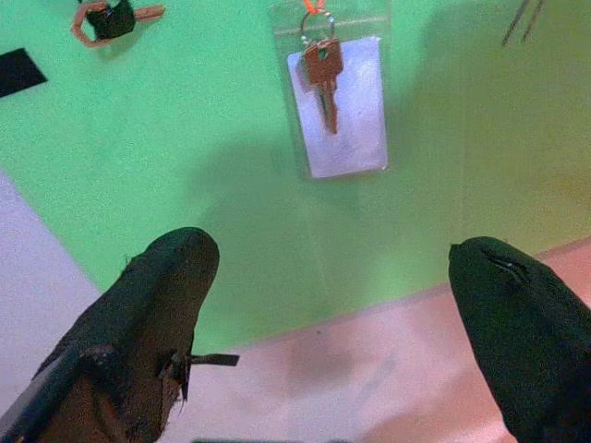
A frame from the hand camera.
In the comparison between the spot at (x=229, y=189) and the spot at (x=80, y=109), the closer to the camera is the spot at (x=80, y=109).
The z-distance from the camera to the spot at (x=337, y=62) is 0.193 m.
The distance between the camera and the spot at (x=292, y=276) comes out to 0.284 m.
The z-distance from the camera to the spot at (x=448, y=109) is 0.226 m.
